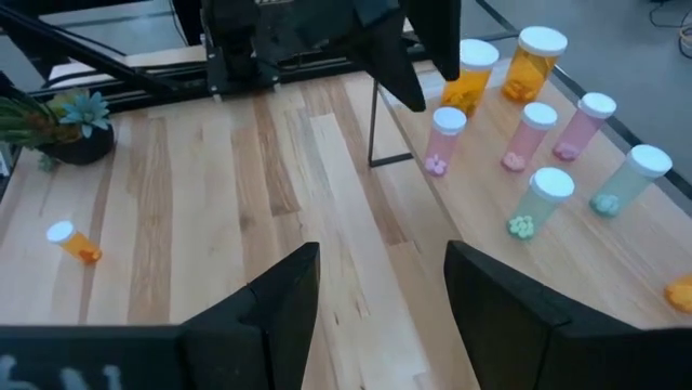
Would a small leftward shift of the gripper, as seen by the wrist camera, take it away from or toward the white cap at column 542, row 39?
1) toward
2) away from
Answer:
2
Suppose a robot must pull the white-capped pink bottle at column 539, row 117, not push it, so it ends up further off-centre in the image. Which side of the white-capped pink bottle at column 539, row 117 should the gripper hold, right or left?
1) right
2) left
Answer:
1
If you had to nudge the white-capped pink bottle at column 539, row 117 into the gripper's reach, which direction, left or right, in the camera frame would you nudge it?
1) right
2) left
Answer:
2
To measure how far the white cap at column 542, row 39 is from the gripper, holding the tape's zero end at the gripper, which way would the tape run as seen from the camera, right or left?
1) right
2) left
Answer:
1
